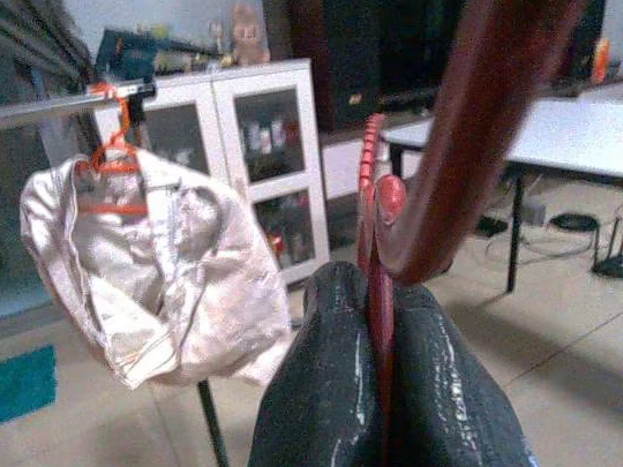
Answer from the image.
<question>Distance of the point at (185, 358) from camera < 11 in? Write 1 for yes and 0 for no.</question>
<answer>0</answer>
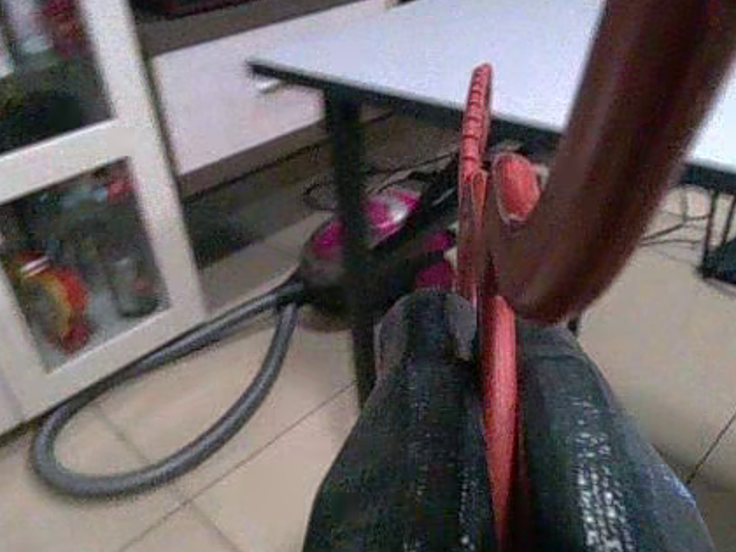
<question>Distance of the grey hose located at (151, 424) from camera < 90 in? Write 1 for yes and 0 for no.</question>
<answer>1</answer>
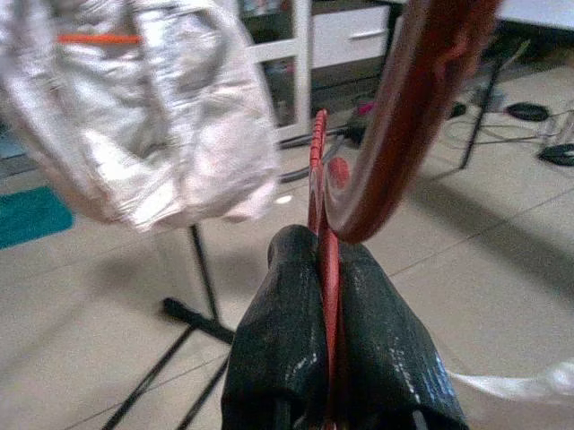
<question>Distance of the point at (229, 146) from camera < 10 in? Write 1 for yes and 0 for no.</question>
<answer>0</answer>
